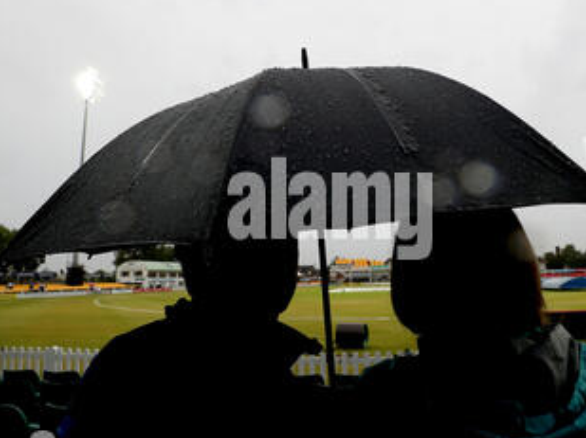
1. Tell me the distance between the black umbrella @ (x=310, y=139) and the hooded person @ (x=505, y=372). Answer in mm. Answer in JSON.
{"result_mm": 493}
2. Which is nearer to us in this shot, the teal jacket @ (x=554, y=427) or the black umbrella @ (x=310, y=139)? Answer in JSON.
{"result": "teal jacket"}
